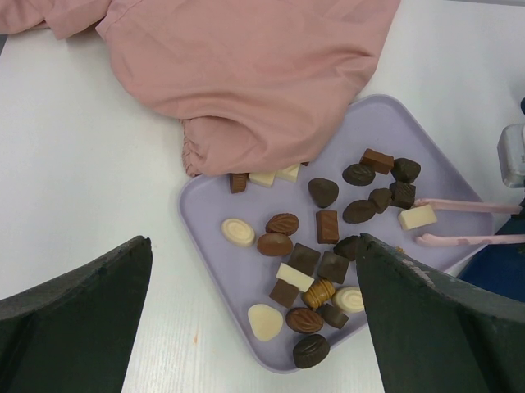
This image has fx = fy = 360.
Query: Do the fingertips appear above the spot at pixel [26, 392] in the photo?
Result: yes
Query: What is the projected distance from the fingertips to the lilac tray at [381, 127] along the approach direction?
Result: 266mm
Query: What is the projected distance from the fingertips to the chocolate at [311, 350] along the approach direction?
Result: 16mm
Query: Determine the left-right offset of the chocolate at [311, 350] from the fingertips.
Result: right 51mm
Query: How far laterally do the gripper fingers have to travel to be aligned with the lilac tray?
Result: right 158mm
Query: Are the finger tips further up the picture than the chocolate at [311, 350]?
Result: yes
